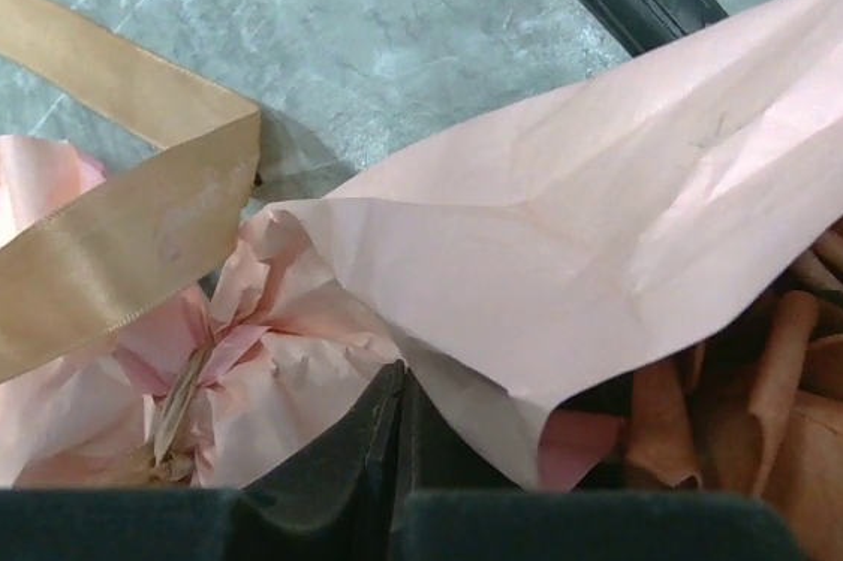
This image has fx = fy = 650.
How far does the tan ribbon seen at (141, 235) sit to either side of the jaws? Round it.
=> left by 6 cm
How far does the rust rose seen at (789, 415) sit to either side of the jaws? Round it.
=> right by 6 cm
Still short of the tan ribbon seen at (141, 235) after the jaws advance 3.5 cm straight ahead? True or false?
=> false
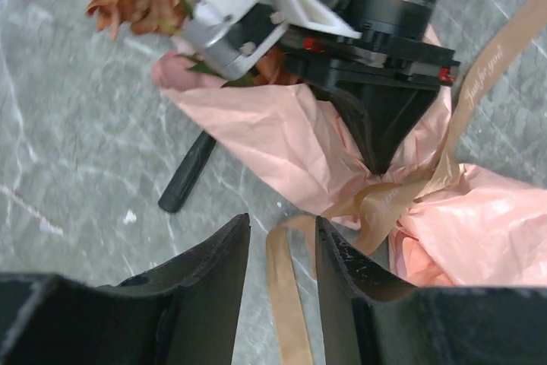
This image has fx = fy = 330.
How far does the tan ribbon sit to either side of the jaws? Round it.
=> right by 6 cm
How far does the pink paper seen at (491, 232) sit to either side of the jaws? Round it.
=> right by 14 cm
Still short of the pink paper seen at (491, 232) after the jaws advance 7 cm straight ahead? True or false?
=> false
